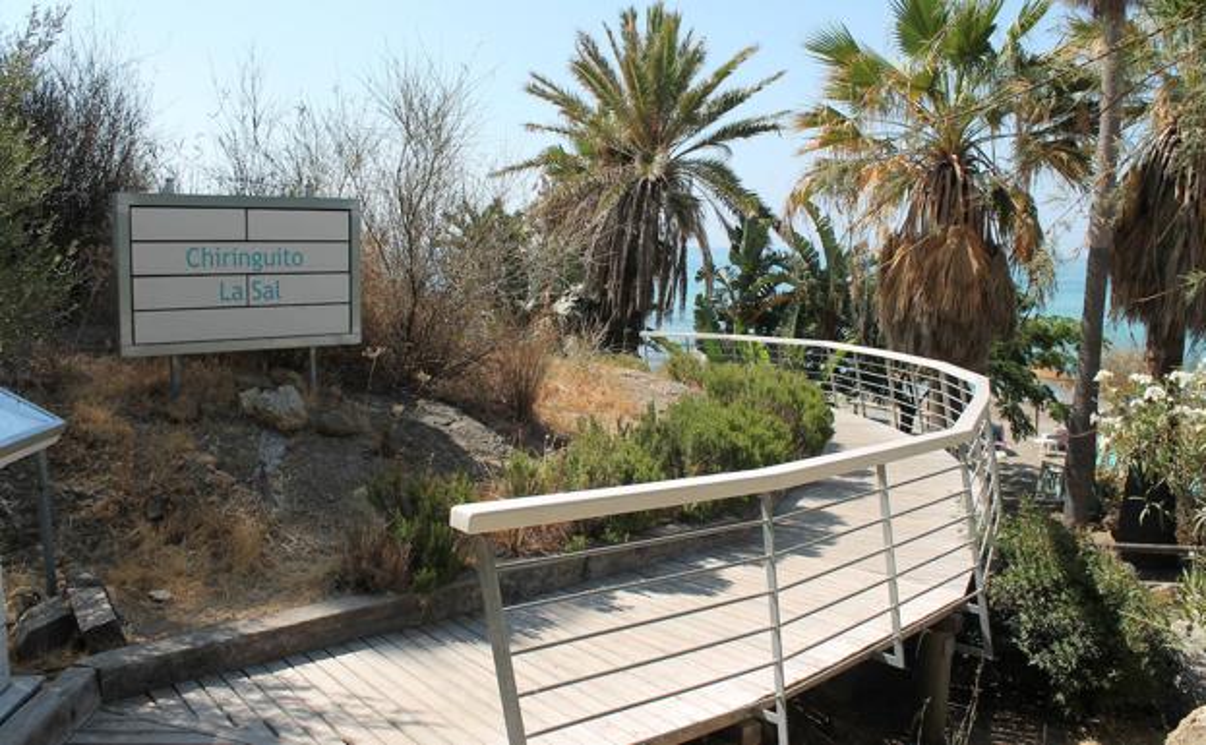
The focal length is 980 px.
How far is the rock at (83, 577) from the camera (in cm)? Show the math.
Edges: (67, 580), (102, 579)
Actual size ≈ 17.8 cm
Size in the image = √((102 - 67)² + (580 - 579)²) = 35 px
Distance = focal length · actual size / size in the image = 980 · 17.8 / 35 = 498.4 cm
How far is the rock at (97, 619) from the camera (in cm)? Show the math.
Edges: (89, 586), (105, 650)
Actual size ≈ 31.0 cm
Size in the image = √((105 - 89)² + (650 - 586)²) = 66 px
Distance = focal length · actual size / size in the image = 980 · 31.0 / 66 = 460.3 cm
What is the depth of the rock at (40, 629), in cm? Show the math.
Edges: (11, 649), (76, 622)
Actual size ≈ 32.4 cm
Size in the image = √((76 - 11)² + (649 - 622)²) = 70 px
Distance = focal length · actual size / size in the image = 980 · 32.4 / 70 = 453.6 cm
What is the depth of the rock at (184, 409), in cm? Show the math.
Edges: (164, 409), (200, 409)
Actual size ≈ 25.5 cm
Size in the image = 200 - 164 = 36 px
Distance = focal length · actual size / size in the image = 980 · 25.5 / 36 = 694.2 cm
